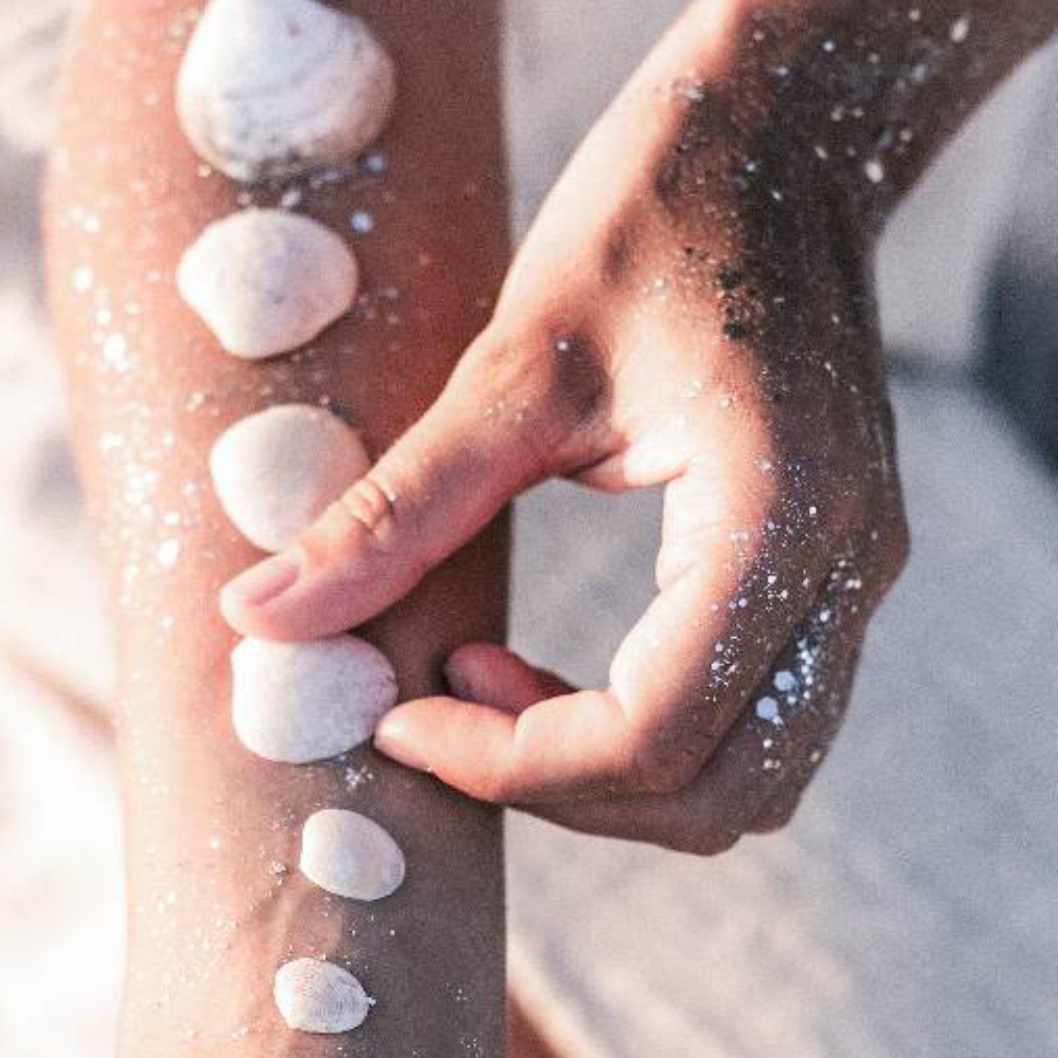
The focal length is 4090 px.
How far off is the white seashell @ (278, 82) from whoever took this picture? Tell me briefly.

Approximately 62.2 centimetres.

